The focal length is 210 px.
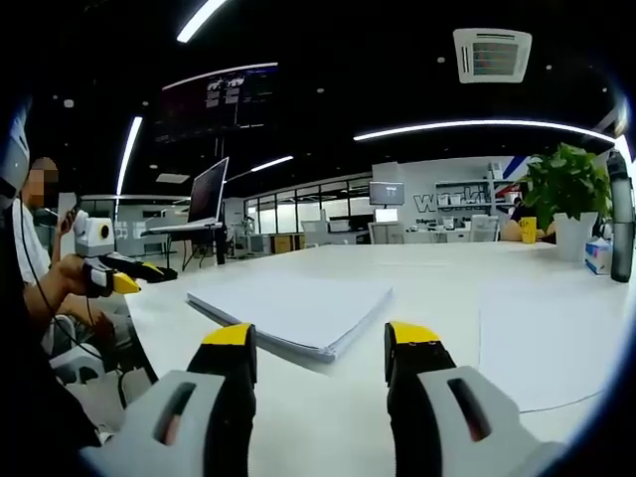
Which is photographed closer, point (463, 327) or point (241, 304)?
point (463, 327)

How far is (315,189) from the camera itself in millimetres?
5519

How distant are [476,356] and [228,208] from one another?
6.043 m

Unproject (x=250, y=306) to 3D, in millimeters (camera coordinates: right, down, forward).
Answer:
(-90, 94, 255)

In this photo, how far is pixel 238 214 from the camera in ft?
18.197

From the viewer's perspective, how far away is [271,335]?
0.580ft

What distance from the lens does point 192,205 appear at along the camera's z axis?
83.0cm

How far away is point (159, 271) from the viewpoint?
0.916 ft

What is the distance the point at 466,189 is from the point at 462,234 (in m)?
2.781

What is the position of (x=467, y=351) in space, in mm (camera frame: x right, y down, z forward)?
(133, 104, 130)

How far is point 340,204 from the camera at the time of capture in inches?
217.21

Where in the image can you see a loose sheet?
[541,337]

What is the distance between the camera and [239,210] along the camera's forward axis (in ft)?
18.197

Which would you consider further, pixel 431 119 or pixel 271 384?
pixel 431 119

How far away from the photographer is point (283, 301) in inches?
10.95

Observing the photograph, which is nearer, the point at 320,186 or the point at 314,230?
the point at 314,230

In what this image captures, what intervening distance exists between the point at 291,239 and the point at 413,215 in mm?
3358

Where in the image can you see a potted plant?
(564, 194)

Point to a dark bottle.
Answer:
[623,214]

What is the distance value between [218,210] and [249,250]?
528.2cm
